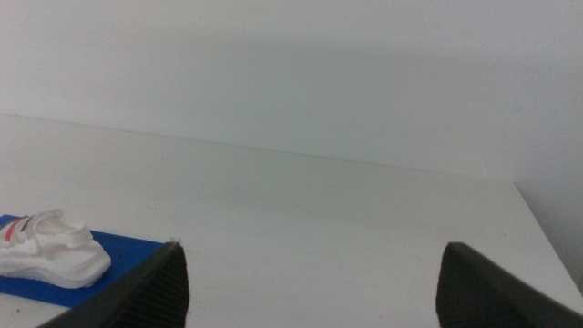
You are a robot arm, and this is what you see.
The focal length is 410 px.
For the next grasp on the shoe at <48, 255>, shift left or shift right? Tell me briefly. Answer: With respect to the fingers, the shoe at <48, 255> is located on the left.
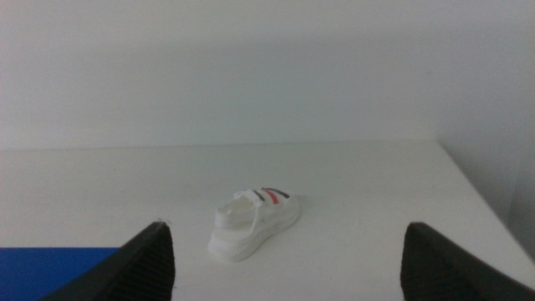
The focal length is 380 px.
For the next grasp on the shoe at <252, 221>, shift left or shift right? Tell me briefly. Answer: With respect to the fingers, the shoe at <252, 221> is located on the left.
